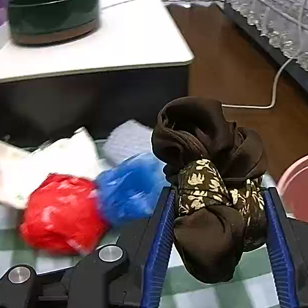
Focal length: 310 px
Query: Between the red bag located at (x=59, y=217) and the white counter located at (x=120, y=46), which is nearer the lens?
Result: The red bag
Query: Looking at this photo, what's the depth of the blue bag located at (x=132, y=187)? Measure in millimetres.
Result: About 269 millimeters
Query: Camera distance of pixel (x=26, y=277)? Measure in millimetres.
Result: About 72 millimeters
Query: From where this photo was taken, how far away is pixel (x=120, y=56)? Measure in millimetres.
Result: About 343 millimeters
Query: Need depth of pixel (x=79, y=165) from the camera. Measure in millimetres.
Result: About 309 millimeters
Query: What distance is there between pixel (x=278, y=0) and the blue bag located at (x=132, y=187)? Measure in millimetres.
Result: About 1050 millimeters
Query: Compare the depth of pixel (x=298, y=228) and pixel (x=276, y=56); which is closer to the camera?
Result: Pixel (x=298, y=228)
